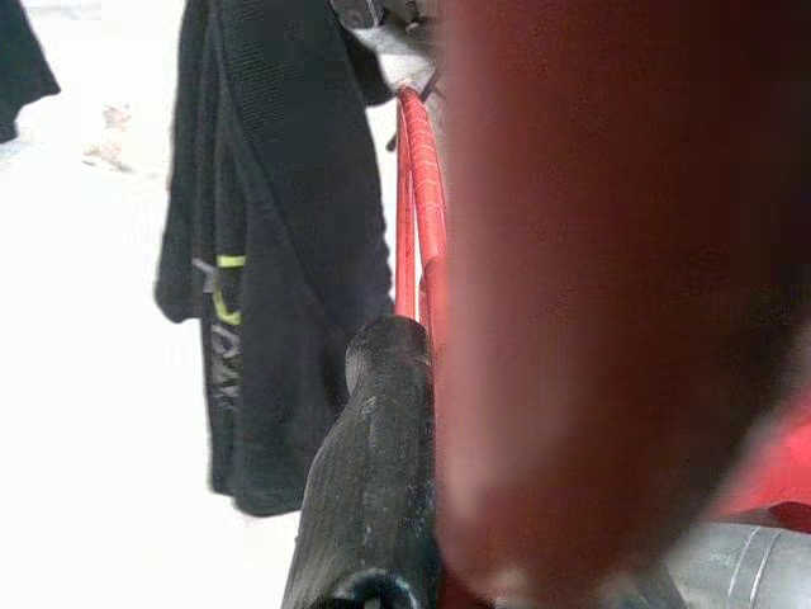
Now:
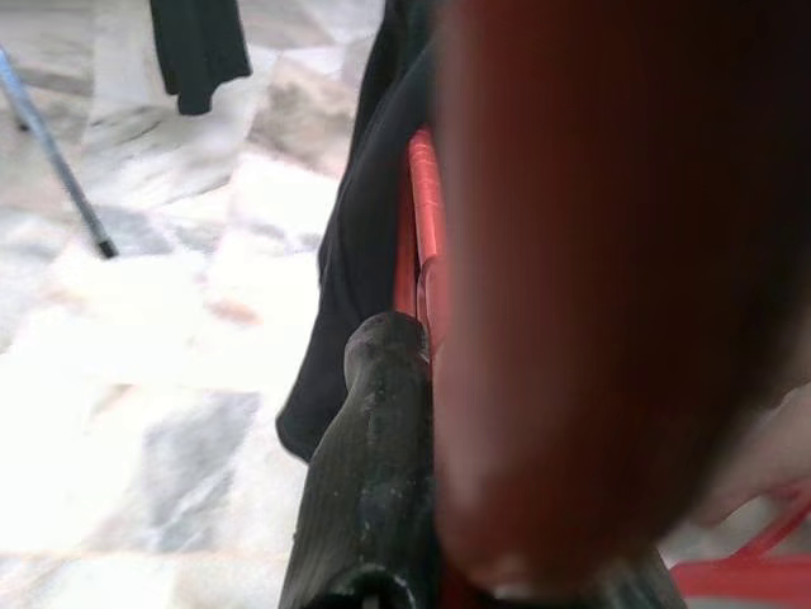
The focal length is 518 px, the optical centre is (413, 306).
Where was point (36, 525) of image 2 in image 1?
out of view
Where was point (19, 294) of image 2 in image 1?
out of view
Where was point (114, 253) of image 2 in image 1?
out of view
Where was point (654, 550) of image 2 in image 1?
on the gripper
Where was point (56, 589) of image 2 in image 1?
out of view
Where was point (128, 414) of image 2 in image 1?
out of view
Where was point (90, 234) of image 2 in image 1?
out of view
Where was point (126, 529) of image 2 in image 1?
out of view
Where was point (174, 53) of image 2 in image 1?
out of view
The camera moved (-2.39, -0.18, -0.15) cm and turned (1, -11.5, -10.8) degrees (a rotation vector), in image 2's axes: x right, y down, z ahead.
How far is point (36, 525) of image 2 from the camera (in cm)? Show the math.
Same point in image 1: out of view, so can't triangulate
Estimated depth ≈ 67.2 cm
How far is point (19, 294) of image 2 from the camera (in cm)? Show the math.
Same point in image 1: out of view, so can't triangulate
Estimated depth ≈ 83.2 cm
